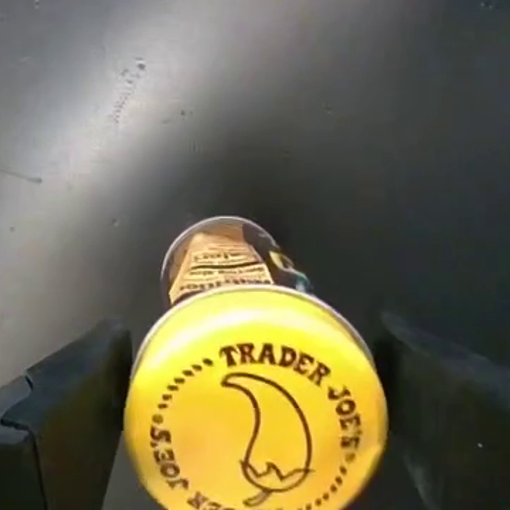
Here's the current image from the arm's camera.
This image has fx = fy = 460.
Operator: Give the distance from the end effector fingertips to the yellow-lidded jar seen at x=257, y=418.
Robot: Approx. 3.4 centimetres
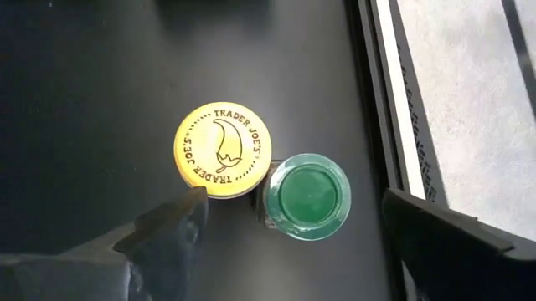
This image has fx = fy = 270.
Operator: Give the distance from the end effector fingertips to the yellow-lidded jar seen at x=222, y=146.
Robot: Approx. 4.8 centimetres
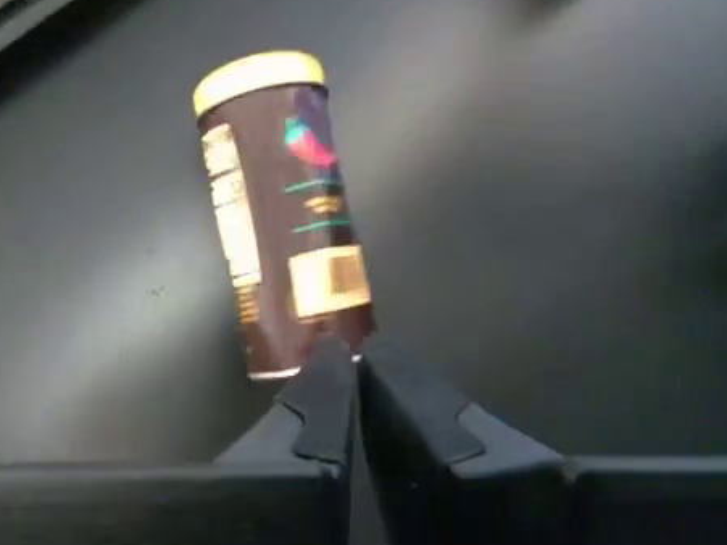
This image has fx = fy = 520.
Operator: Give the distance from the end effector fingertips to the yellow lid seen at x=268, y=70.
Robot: Approx. 9.6 centimetres
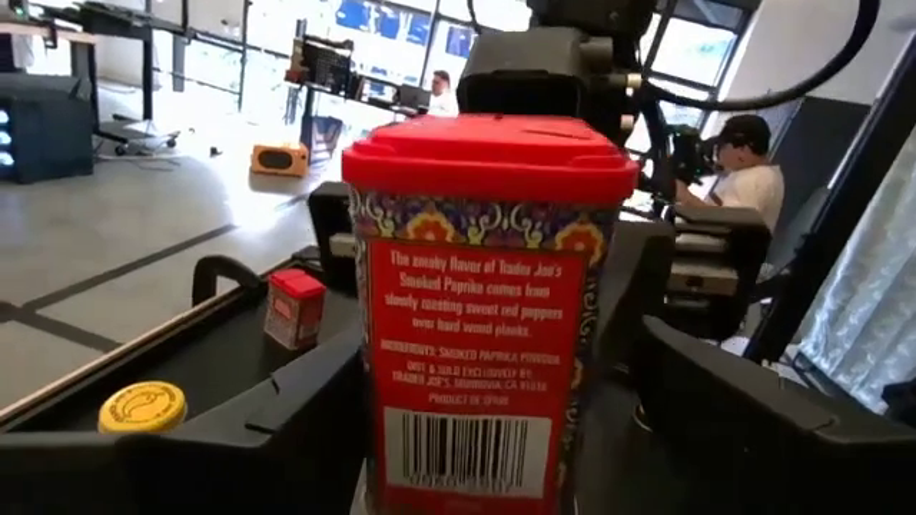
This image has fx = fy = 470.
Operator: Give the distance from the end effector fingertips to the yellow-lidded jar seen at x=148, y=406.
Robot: Approx. 33.2 centimetres
